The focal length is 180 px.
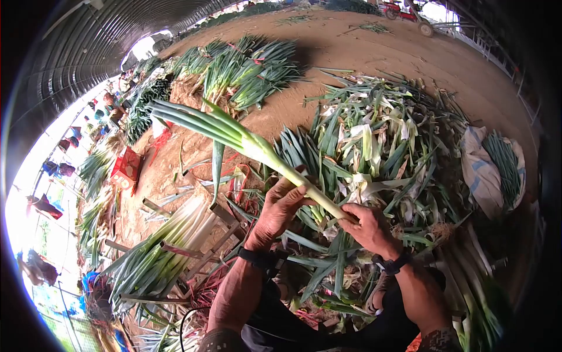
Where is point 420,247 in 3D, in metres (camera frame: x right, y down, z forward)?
(0.700, 0.358, 0.623)

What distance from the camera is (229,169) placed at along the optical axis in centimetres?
117.2

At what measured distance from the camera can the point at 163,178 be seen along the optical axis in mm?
1357

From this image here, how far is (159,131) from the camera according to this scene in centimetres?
169.7

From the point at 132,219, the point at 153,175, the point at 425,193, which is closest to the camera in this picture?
the point at 425,193

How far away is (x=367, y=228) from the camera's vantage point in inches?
11.85

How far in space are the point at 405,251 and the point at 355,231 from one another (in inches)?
4.49

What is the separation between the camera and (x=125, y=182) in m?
1.387

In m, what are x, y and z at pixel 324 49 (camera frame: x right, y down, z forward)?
(0.630, -1.718, 1.967)

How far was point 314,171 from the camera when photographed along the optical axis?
927mm

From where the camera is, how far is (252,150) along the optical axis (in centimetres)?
35.1

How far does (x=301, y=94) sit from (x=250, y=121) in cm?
49.0

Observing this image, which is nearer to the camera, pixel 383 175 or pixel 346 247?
pixel 346 247

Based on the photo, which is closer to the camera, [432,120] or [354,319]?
[354,319]

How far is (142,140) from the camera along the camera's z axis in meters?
1.921

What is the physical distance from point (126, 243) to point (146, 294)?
0.958m

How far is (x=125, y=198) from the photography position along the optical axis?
1.405 meters

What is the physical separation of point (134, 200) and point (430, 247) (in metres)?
2.186

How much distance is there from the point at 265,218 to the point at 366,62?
2.111 meters

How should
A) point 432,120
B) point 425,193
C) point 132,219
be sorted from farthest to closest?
1. point 132,219
2. point 432,120
3. point 425,193

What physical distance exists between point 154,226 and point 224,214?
34.45 inches

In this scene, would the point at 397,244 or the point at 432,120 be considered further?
the point at 432,120

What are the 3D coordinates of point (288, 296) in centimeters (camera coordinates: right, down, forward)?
(4.5, 52.7, 64.8)
